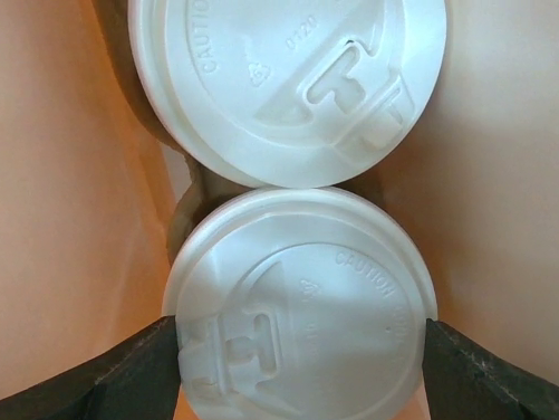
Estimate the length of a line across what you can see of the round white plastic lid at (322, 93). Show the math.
True size: about 7.6 cm
Opposite edges: (146, 93), (431, 93)
Size in pixels = 431 - 146 = 285 px
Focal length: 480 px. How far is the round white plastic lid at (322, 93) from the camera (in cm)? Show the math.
Depth = focal length * true size / size in pixels = 480 * 7.6 / 285 = 12.8 cm
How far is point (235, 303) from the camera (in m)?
0.140
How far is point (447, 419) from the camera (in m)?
0.118
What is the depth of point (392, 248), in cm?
14.1
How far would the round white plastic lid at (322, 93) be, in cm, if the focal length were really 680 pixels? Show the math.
Depth = focal length * true size / size in pixels = 680 * 7.6 / 285 = 18.1 cm
